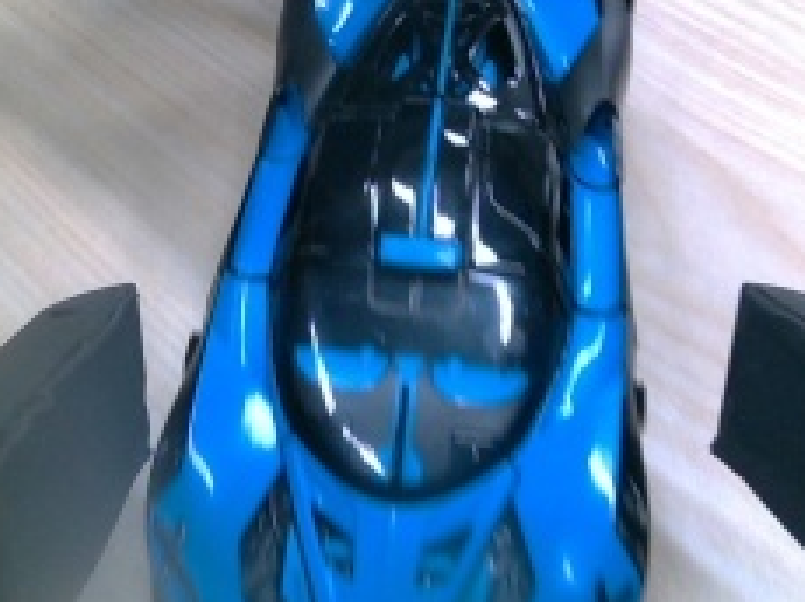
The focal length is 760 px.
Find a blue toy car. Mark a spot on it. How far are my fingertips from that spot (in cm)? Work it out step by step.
Where the fingertips would meet: pixel (426, 323), depth ~ 11.2 cm
Blue toy car: pixel (397, 505), depth ~ 9.9 cm
Ahead = object depth - fingertip depth = 9.9 - 11.2 = -1.3 cm
Right of the fingertips ~ -0.5 cm
Down from the fingertips ~ 2.3 cm
Straight-line distance = sqrt(ahead**2 + right**2 + down**2) = sqrt((-1.3)**2 + (-0.5)**2 + 2.3**2) = 2.7 cm
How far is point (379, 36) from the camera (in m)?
0.135
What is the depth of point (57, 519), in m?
0.074
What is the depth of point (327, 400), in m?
0.105
